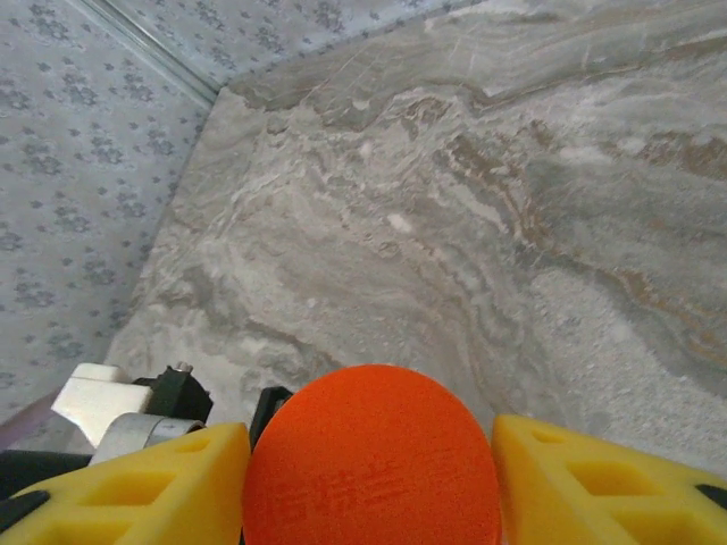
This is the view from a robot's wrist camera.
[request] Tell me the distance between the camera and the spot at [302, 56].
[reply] Roughly 62.3 cm
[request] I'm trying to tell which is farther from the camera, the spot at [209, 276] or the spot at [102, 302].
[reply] The spot at [102, 302]
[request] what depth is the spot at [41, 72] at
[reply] Roughly 59.7 cm
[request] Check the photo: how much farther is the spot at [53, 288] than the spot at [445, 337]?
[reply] Roughly 29.1 cm
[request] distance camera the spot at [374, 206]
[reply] Roughly 43.2 cm
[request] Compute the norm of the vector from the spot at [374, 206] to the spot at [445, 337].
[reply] Roughly 15.8 cm
